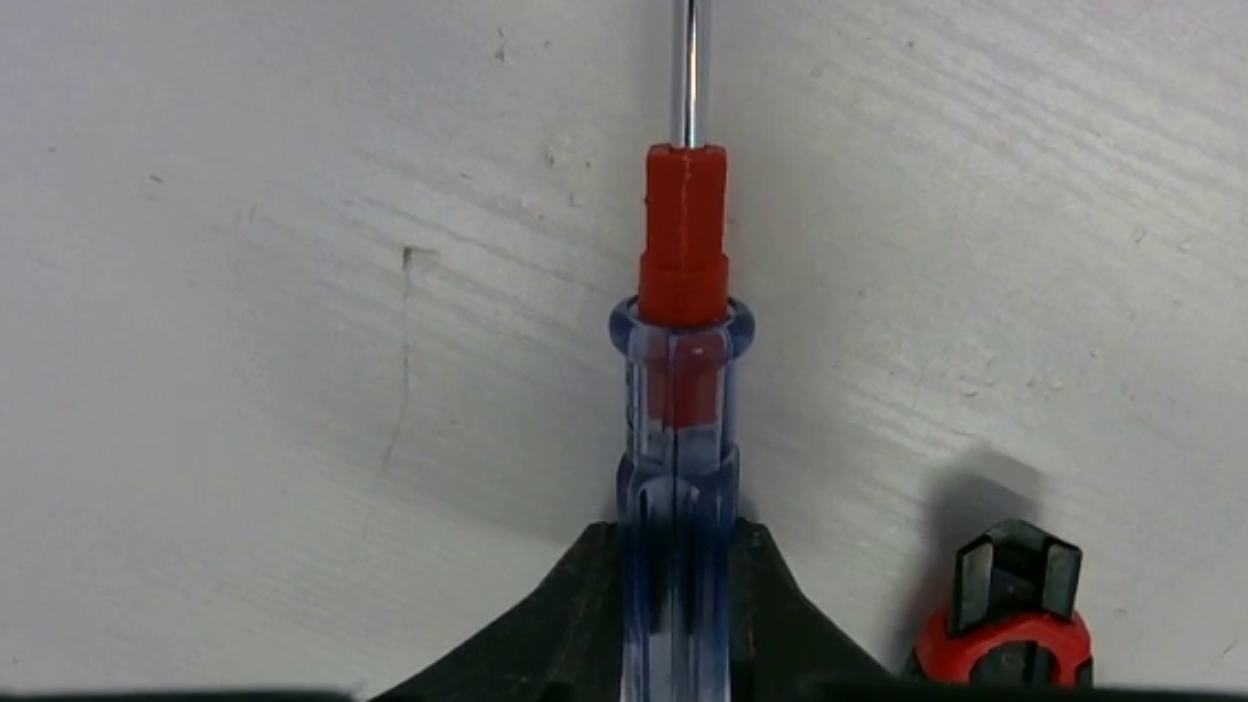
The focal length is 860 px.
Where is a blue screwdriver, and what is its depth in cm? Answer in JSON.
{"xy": [683, 331], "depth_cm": 11.6}
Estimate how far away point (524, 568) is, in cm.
15.6
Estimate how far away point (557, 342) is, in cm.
13.5
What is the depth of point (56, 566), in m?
0.160
